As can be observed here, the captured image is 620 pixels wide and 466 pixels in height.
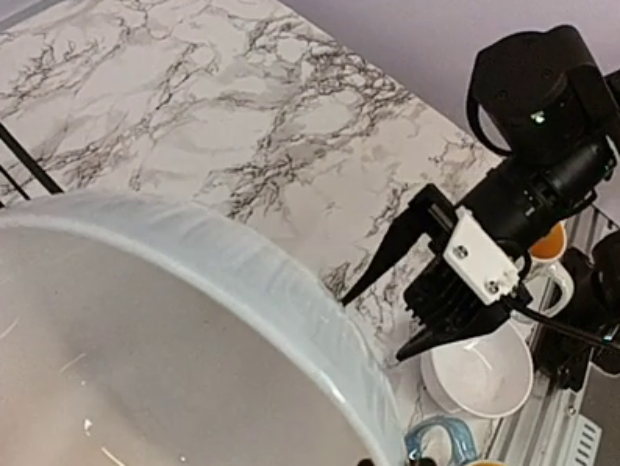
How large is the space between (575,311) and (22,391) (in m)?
0.55

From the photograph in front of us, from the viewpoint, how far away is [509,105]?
10.21 inches

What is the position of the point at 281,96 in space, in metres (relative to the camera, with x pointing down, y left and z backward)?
(-0.163, 0.036, -0.620)

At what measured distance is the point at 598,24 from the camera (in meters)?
0.53

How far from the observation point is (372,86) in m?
0.69

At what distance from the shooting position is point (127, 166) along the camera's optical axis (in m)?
0.50

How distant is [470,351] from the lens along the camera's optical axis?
48.8cm

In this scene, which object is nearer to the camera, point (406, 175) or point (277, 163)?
point (277, 163)

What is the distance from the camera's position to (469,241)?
27.5cm

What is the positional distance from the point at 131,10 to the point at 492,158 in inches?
20.64

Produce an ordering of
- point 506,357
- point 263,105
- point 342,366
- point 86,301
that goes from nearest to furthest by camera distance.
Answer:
point 342,366 < point 86,301 < point 506,357 < point 263,105

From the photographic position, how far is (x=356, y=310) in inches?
19.55

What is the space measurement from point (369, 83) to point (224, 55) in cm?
19.7

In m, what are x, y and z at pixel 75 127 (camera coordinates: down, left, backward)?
(-0.104, 0.245, -0.505)

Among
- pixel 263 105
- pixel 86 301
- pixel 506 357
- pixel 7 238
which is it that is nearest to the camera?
pixel 7 238

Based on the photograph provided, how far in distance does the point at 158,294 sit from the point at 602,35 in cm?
61.7

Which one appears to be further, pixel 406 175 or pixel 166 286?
pixel 406 175

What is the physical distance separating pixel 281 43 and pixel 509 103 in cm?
47.7

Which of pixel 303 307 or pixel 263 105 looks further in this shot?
pixel 263 105

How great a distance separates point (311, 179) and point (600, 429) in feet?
1.40

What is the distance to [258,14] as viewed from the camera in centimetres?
69.4

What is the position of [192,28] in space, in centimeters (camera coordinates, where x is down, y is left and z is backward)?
(-25.7, 15.7, -63.5)

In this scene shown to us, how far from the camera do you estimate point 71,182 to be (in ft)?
1.55
